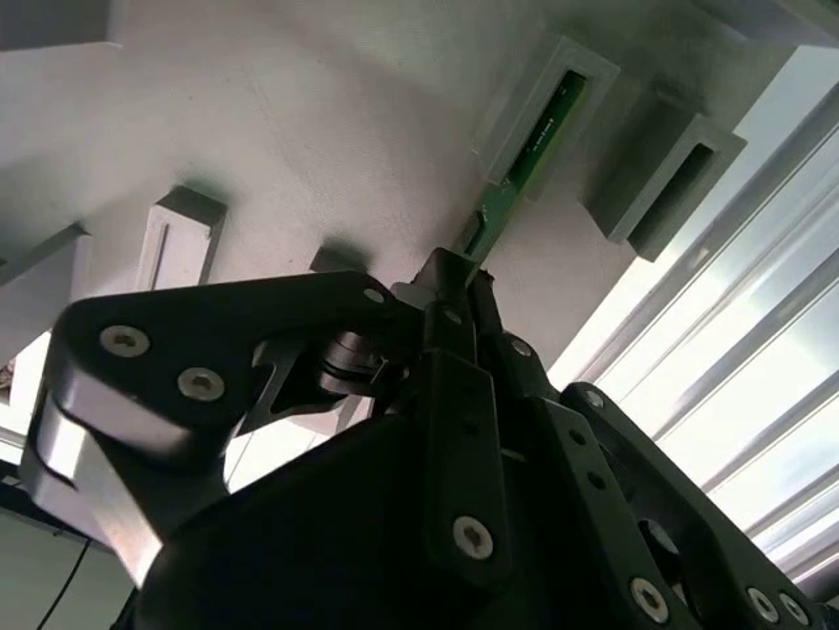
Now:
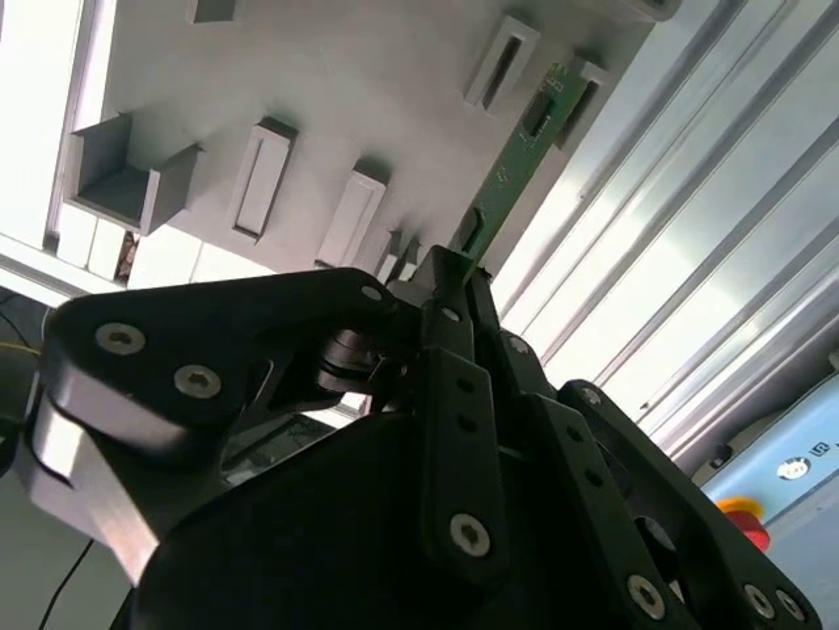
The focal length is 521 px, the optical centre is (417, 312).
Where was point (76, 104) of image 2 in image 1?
out of view
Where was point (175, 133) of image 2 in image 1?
[43, 208]
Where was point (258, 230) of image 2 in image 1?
hidden
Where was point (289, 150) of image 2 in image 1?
[212, 236]
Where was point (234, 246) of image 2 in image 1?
hidden
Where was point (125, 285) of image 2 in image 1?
[10, 399]
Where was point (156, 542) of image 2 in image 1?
on the gripper
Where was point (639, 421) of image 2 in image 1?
hidden
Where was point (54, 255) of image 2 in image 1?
out of view
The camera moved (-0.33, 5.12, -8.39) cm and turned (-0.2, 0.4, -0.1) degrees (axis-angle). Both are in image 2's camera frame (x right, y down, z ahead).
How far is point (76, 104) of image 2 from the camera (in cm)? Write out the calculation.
Match in image 1: out of view, so can't triangulate
Depth by eye ≈ 24.6 cm
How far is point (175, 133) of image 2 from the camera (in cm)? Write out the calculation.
Match in image 1: (43, 208)
Lens distortion: small
With the camera's turn undone = (43, 208) rotated by (0.2, -0.4, 0.1) degrees = (37, 205)
Shift in x = 37 − 175 = -138 px
Pixels from centre = 37 − 417 = -380 px
Depth = (focal length × move right − pixels from centre × move ahead) ÷ shift = (521 × (-0.33) − (-380) × (-8.39)) ÷ (-138) = (-171.93 − 3188.2) ÷ (-138) = -3360.13 ÷ (-138) = 24.3 cm
